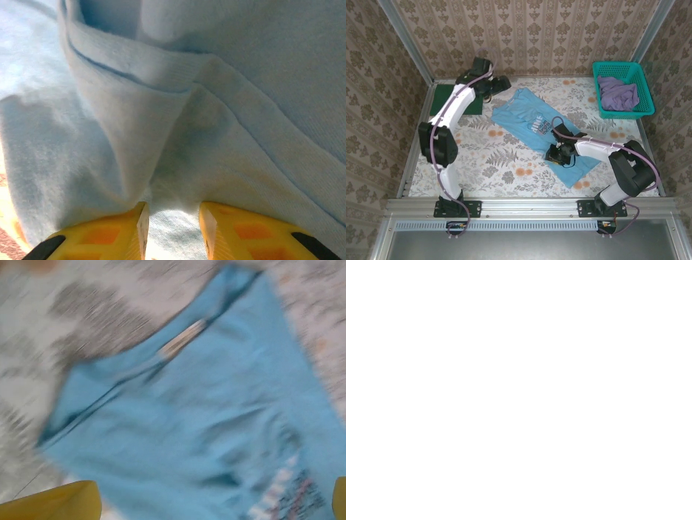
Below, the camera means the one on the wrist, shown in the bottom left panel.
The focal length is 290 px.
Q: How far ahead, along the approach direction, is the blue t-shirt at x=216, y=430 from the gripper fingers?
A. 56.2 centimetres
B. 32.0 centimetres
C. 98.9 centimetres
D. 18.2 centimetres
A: D
